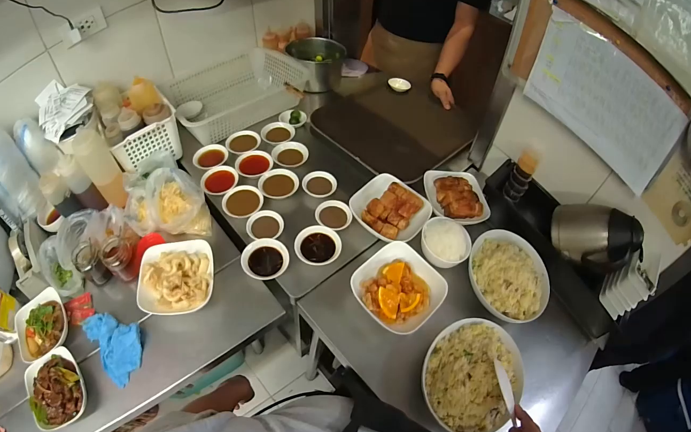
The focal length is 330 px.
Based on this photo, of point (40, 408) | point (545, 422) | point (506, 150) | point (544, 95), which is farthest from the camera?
point (506, 150)

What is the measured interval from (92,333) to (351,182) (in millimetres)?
627

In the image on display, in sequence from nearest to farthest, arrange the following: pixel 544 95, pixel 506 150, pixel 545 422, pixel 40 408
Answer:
pixel 40 408, pixel 545 422, pixel 544 95, pixel 506 150

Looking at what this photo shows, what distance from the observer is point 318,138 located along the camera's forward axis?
2.745 feet

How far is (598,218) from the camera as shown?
0.527 m

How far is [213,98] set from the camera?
0.910 metres

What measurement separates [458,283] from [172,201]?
62.4cm

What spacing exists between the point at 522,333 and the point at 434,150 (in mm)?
491

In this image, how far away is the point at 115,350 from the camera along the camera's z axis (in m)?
0.426

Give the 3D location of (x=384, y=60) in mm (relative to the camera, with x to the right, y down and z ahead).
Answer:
(162, -554, 1078)

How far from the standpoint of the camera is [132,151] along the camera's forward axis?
62.7 cm

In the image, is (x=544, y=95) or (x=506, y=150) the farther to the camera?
(x=506, y=150)

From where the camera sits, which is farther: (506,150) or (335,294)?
(506,150)

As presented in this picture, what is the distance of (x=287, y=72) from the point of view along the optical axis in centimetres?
89.6

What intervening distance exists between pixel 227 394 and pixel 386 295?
33.1 cm

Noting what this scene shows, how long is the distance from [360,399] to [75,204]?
0.714 meters

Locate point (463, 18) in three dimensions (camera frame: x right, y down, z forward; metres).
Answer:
(0.406, -0.625, 0.857)

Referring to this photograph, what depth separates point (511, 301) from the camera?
56.0 centimetres

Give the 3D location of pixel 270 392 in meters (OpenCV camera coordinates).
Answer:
(-0.266, 0.675, 1.104)

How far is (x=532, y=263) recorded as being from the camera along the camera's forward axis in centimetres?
61.1

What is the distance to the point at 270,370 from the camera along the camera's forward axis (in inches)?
46.59

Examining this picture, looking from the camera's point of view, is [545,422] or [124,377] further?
[545,422]

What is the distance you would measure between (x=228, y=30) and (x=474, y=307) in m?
1.000
